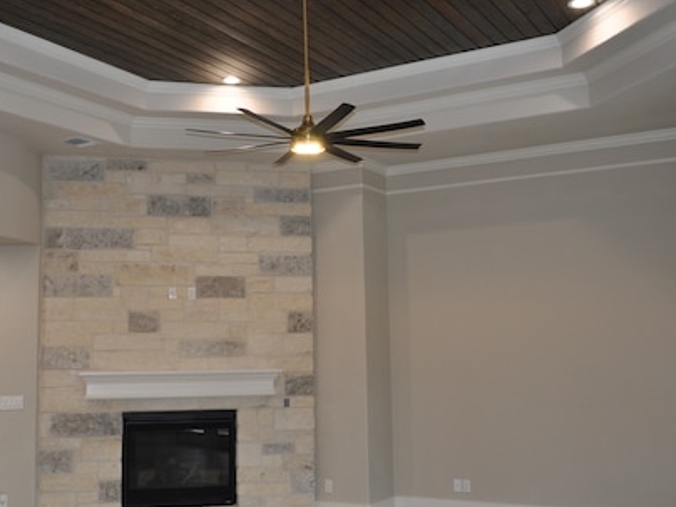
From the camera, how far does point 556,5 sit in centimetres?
577

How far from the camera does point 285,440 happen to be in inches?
309

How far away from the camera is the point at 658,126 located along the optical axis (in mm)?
7078

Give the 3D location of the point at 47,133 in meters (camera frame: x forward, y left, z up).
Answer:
(6.80, 2.35, 0.97)

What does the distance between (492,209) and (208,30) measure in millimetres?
3327

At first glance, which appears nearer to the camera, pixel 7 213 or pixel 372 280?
pixel 7 213

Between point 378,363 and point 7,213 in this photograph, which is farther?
point 378,363

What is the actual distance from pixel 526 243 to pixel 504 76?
5.96ft

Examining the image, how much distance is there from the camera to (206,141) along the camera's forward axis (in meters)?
7.46

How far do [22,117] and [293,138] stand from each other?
8.06 feet

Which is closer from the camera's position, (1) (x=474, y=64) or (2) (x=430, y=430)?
(1) (x=474, y=64)

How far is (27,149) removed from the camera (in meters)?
7.18

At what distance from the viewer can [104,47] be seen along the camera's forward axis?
6183 millimetres

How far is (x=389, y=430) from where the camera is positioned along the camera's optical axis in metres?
8.20

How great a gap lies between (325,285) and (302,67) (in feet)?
7.48

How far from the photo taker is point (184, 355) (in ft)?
25.2

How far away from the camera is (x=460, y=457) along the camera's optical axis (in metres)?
7.93

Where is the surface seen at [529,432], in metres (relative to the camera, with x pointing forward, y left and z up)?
(7.64, -1.66, -1.56)

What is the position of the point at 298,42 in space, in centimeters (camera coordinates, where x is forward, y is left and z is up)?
(618, 29, 152)

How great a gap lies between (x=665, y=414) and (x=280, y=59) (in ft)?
13.7

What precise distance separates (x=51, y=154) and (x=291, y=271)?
2.42 m
